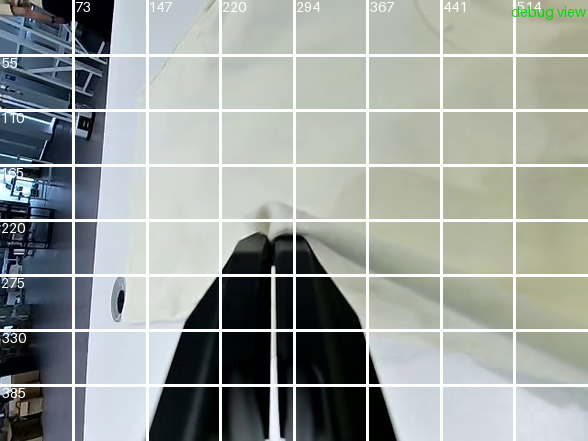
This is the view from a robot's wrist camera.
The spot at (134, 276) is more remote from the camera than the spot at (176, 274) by 2.5 inches.
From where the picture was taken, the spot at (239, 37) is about 9.9 inches away.
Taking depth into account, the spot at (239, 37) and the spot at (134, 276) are 11.5 inches apart.
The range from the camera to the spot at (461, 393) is 4.8 inches.
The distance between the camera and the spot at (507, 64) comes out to 4.7 inches.
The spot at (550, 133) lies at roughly 4.2 inches from the camera.
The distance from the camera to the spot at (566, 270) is 3.9 inches.
